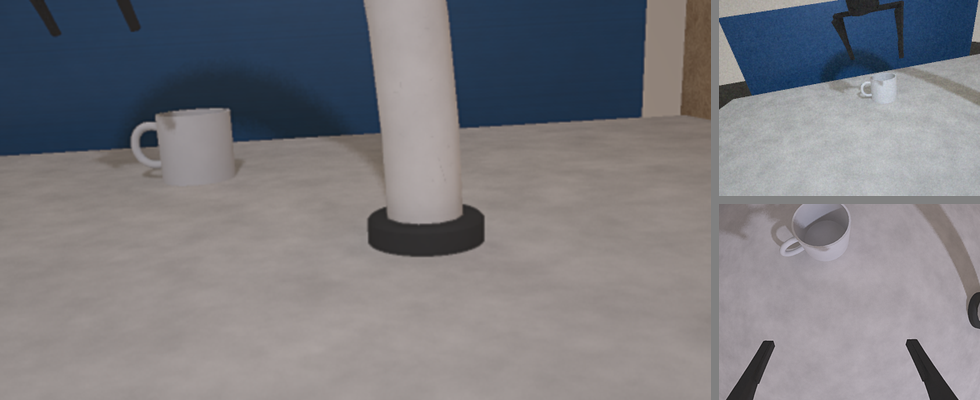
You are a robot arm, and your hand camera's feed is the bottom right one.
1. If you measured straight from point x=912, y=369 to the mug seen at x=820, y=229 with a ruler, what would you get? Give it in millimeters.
342 mm
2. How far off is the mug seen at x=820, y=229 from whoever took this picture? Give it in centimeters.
28.1 cm
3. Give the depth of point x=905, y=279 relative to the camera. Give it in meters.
0.295 m
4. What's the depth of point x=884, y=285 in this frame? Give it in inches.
11.6 in
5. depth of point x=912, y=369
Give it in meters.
0.301 m
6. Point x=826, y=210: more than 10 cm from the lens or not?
Yes
